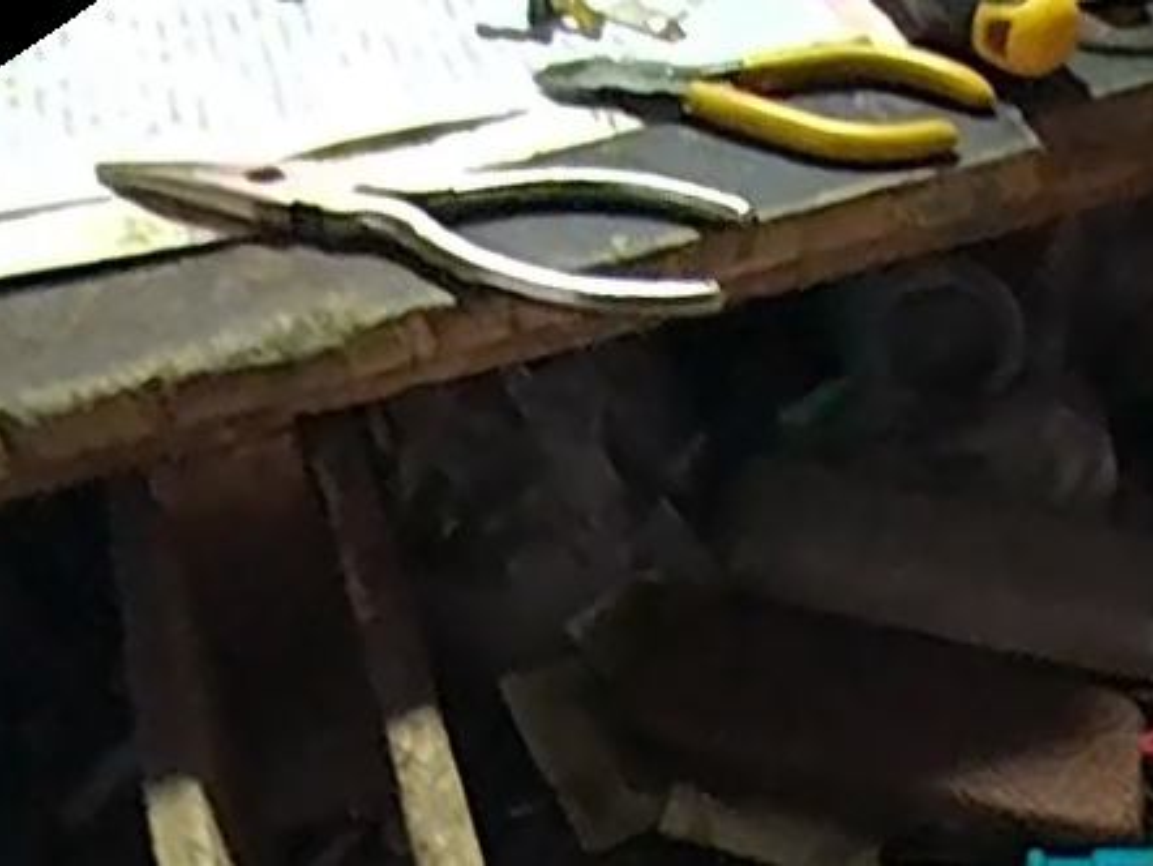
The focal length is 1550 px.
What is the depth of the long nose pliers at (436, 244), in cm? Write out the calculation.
Edges: (166, 163), (740, 223)
True size across the line of sight: about 13.4 cm
Size in the image = sqrt((740 - 166)^2 + (223 - 163)^2) = 577 px
Distance from the camera = focal length * true size / size in the image = 1550 * 13.4 / 577 = 36.0 cm
